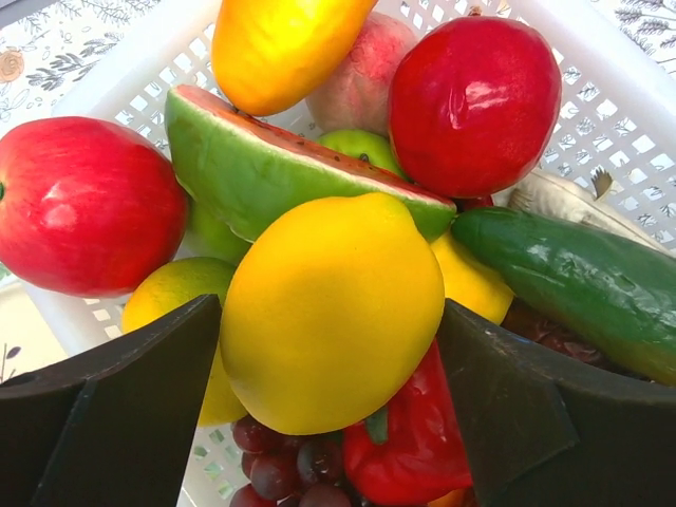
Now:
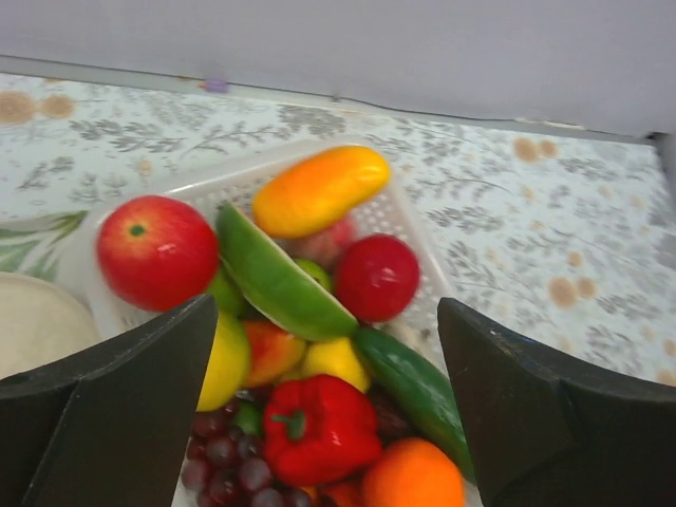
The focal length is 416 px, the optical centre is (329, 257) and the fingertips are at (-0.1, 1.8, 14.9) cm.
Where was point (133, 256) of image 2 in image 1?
[2, 236]
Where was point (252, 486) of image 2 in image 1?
out of view
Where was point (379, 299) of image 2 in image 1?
[475, 149]
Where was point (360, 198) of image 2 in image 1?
out of view
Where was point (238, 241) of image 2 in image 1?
[181, 144]
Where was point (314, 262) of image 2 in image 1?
[357, 128]
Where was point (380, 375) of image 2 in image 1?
[521, 289]
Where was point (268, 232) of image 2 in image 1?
[246, 110]
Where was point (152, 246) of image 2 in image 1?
[16, 210]
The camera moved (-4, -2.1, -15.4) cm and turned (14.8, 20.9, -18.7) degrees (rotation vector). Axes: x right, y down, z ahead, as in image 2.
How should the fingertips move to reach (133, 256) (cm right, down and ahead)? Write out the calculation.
In image 1: (2, 236)
Lens distortion: small
Corrected for the turn = (2, 236) rotated by (-14.8, -20.9, 18.7) degrees = (-327, 172)
Disparity in x = -327 - 133 = -460 px
Pixels from centre = -327 - 329 = -656 px
Depth = (focal length · move right - pixels from centre · move ahead) / disparity = (416 · (-4) - (-656) · (-15.4)) / (-460) = (-1664 - 10102.4) / (-460) = -11766.4 / (-460) = 25.6 cm
Right of the camera = (x - centre x) · depth / focal length = (133 - 329) · 25.6 / 416 = -12.1 cm
Down from the camera = (y - centre y) · depth / focal length = (256 - 257) · 25.6 / 416 = -0.1 cm
From the fingertips = (right, down, depth) - fingertips = (-12.1, -0.1, 25.6) - (-0.1, 1.8, 14.9) = (-12.0, -1.9, 10.7) cm
Would the fingertips close on that exact spot? no
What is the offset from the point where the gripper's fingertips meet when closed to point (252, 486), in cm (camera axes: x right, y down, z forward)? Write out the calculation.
In image 1: out of view, so can't triangulate
Depth by eye ≈ 25.9 cm
Right of the camera = (x - centre x) · depth / focal length = (252 - 329) · 25.9 / 416 = -4.8 cm
Down from the camera = (y - centre y) · depth / focal length = (486 - 257) · 25.9 / 416 = 14.3 cm
From the fingertips = (right, down, depth) - fingertips = (-4.8, 14.3, 25.9) - (-0.1, 1.8, 14.9) = (-4.7, 12.5, 11.0) cm
Would the fingertips close on that exact spot? no
